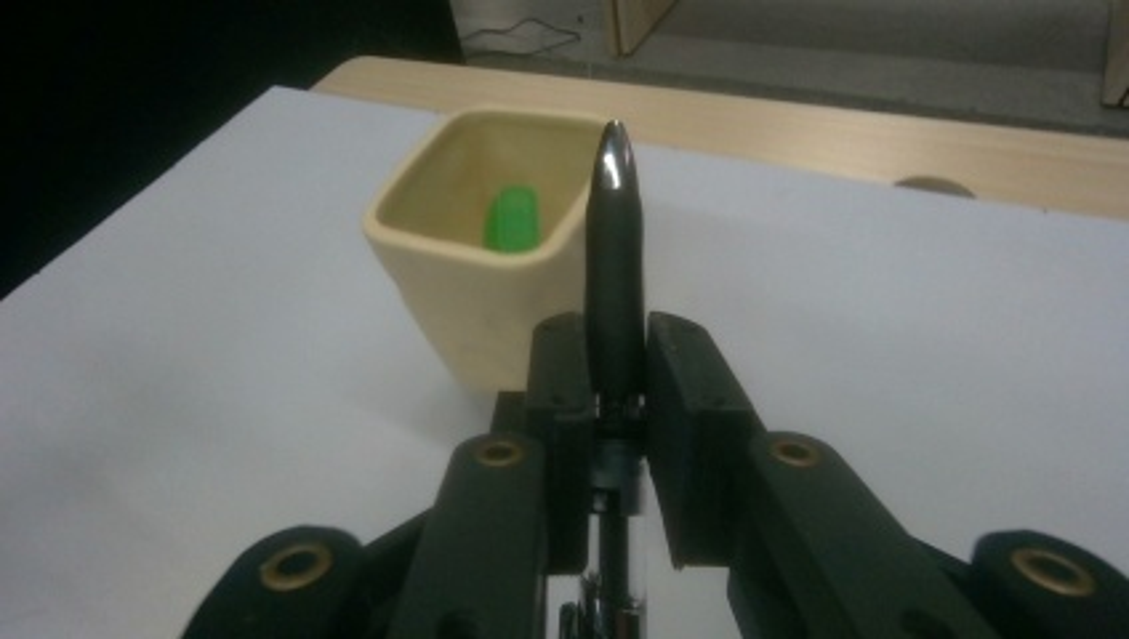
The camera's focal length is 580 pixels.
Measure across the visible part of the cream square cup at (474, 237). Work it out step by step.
Actual size ~ 12.2 cm
Opposite edges: (459, 381), (489, 108)
Size in the image = sqrt((489 - 459)**2 + (381 - 108)**2) = 275 px
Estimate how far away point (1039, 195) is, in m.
0.33
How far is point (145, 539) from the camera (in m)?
0.27
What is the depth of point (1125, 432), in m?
0.23
